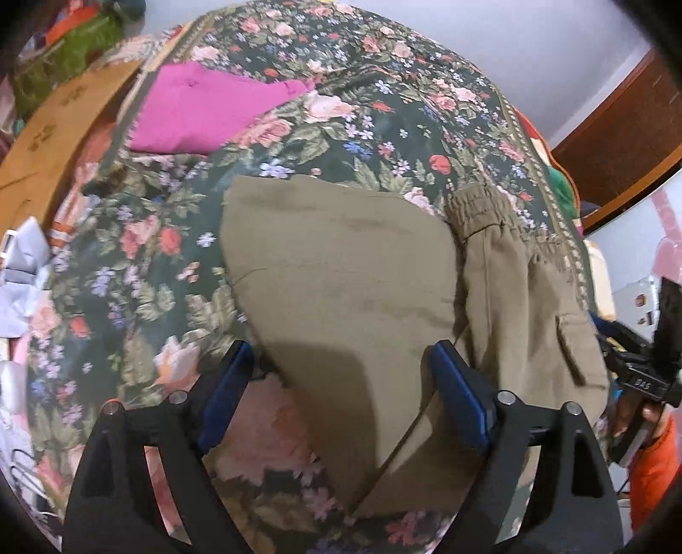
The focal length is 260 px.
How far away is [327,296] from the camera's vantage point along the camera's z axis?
120mm

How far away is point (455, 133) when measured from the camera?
0.955 feet

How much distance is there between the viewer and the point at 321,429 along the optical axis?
0.10 metres

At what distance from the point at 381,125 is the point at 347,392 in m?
0.24

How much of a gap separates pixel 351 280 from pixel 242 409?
0.08 m

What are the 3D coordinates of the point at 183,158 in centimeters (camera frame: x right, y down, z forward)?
(-17.3, -12.7, 22.7)

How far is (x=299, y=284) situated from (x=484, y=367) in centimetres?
9.6

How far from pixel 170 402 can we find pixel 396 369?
0.298 ft

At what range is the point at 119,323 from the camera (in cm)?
14.7

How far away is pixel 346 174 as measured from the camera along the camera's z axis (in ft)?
0.65

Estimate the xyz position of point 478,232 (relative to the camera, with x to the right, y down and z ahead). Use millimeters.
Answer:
(91, -29, 157)

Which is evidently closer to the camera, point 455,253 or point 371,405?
point 371,405

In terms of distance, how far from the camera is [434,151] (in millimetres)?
249

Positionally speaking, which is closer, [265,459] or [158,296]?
[265,459]

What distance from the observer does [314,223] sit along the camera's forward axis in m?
0.14

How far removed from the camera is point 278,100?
0.31m

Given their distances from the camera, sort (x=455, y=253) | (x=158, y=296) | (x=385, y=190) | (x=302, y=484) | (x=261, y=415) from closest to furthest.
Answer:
(x=302, y=484), (x=261, y=415), (x=158, y=296), (x=455, y=253), (x=385, y=190)
